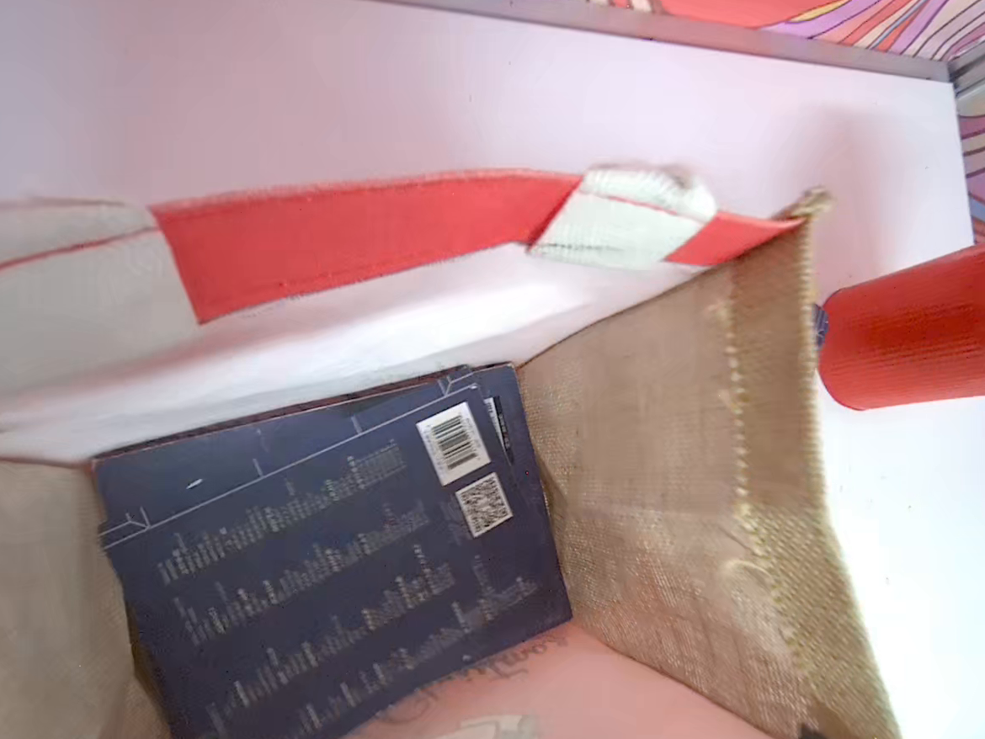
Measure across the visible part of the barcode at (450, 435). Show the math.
Real size ≈ 3.4 cm
Edge pixels: (441, 412), (466, 474)
Apparent size = √((466 − 441)² + (474 − 412)²) = 67 px
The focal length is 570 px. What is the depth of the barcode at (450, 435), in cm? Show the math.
Distance = focal length × real size ÷ apparent size = 570 × 3.4 ÷ 67 = 28.9 cm
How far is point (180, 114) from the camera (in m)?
0.314
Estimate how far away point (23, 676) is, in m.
0.145
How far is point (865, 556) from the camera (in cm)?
51.4
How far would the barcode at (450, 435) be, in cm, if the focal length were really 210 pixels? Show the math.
Distance = focal length × real size ÷ apparent size = 210 × 3.4 ÷ 67 = 10.7 cm
